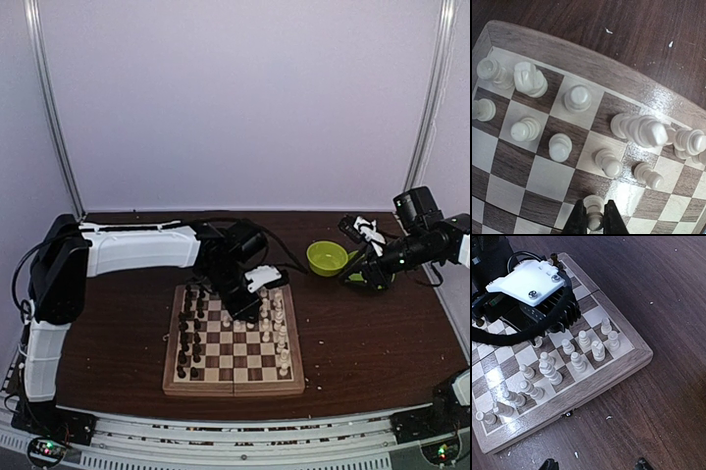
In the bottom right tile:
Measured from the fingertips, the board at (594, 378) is 18 cm away.
